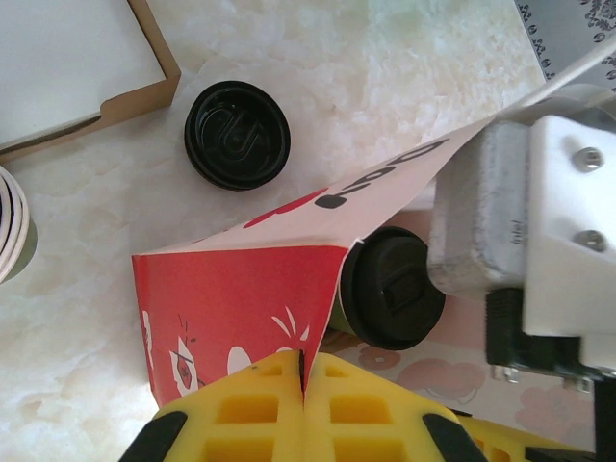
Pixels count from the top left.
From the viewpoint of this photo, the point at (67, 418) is 10.9 inches away.
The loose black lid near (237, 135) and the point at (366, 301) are 7.2 inches apart.
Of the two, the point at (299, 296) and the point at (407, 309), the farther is the point at (407, 309).
